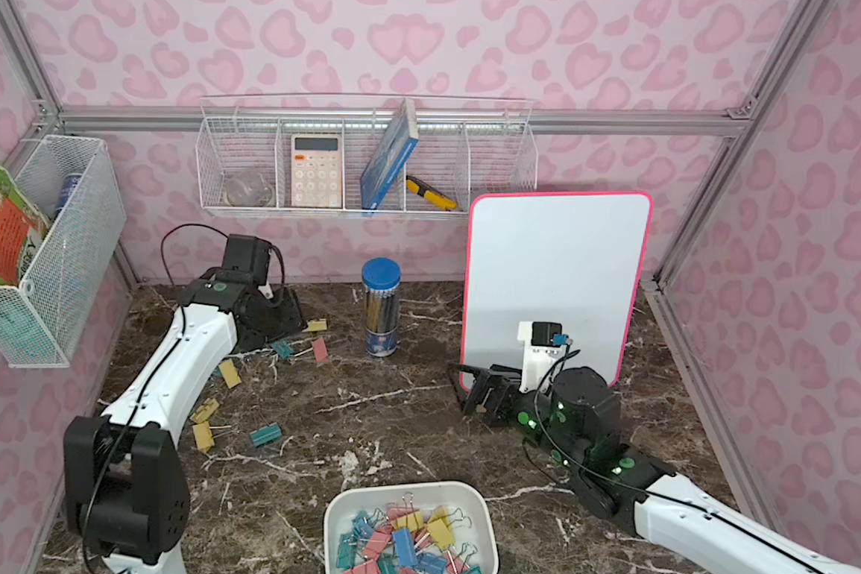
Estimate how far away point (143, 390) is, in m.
0.531
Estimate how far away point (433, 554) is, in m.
0.845
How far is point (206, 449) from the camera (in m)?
0.969
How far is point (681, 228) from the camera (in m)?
1.156
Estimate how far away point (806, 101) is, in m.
0.879
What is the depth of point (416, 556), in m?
0.821
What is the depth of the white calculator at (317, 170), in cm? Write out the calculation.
Physical size: about 13.1 cm
Opposite edges: (317, 132), (317, 209)
Apparent size = 209 - 132 = 77 px
Focal length: about 560 px
Distance = focal length * physical size / apparent size = 560 * 13.1 / 77 = 95.3 cm
